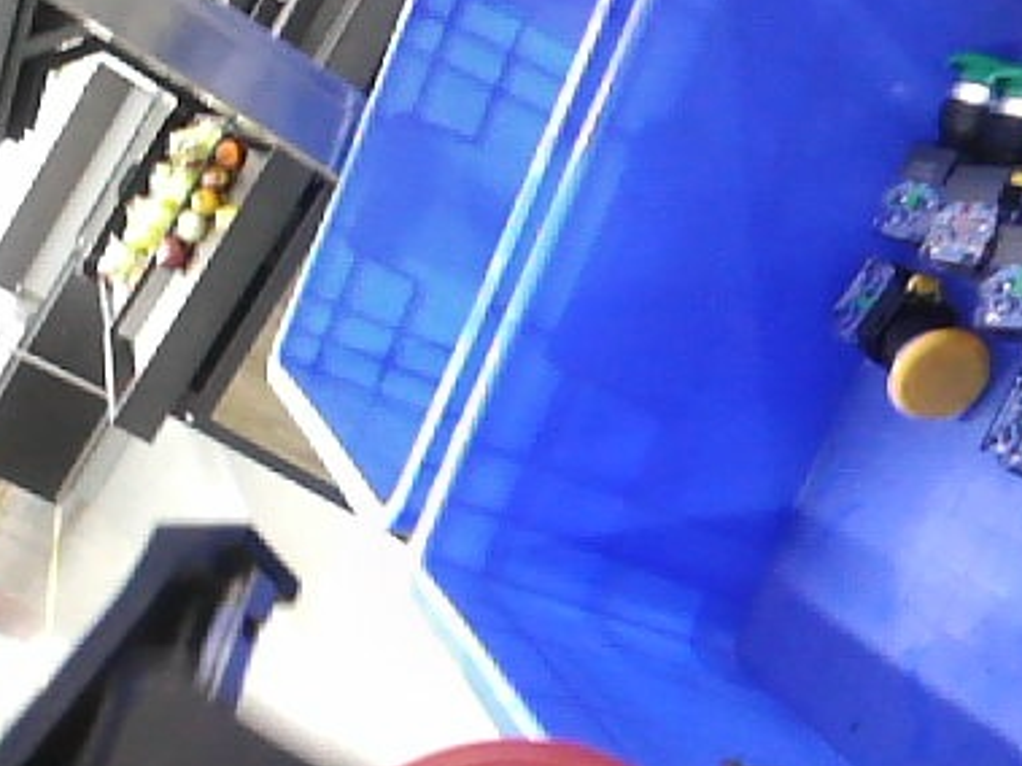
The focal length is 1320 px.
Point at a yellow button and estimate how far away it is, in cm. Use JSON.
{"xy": [939, 373], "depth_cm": 51.2}
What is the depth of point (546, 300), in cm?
54.3
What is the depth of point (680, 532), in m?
0.595
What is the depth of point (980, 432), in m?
0.508
